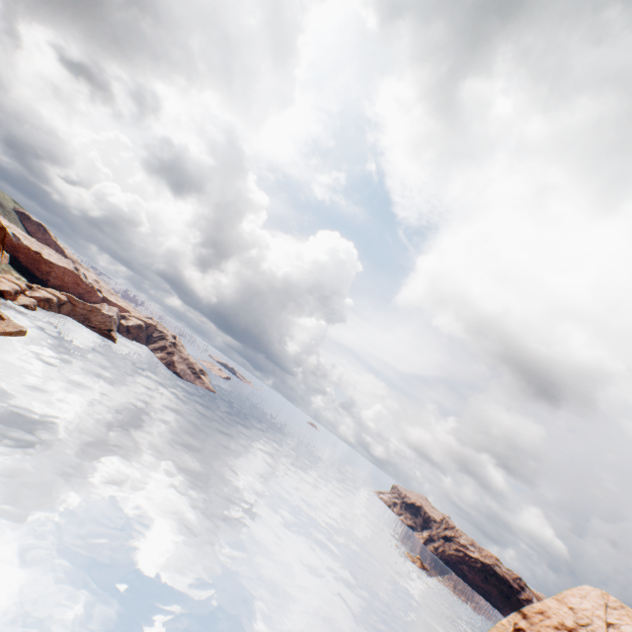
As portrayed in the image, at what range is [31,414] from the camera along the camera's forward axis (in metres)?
43.9

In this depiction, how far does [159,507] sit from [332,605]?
31.2 metres

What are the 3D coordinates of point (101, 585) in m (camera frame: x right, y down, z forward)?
(-19.16, 24.00, 28.19)

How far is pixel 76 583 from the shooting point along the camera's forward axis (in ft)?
88.3

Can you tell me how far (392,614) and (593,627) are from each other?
5851cm

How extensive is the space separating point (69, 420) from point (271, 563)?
38.3 metres

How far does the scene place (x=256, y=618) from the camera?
36.6 m

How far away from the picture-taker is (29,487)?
32.7 meters

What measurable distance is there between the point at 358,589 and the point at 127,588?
48.8 meters

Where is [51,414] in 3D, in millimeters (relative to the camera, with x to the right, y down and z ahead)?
(-39446, 14672, 47188)

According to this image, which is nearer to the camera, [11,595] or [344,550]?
[11,595]

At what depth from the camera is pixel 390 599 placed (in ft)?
216

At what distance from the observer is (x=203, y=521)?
47.5 metres

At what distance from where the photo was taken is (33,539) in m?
27.9

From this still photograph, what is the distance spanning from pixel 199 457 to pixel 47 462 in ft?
112

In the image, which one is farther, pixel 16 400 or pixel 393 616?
pixel 393 616

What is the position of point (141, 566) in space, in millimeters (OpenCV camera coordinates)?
(-18133, 26043, 32875)

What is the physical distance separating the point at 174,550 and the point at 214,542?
26.4 ft

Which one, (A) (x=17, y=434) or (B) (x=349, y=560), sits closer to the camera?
(A) (x=17, y=434)

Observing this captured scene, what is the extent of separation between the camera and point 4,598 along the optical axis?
2264cm

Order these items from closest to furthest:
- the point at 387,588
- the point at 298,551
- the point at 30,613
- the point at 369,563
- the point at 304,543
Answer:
the point at 30,613, the point at 298,551, the point at 304,543, the point at 387,588, the point at 369,563

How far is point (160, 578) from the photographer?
3306cm

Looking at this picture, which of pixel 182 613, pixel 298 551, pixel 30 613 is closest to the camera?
pixel 30 613
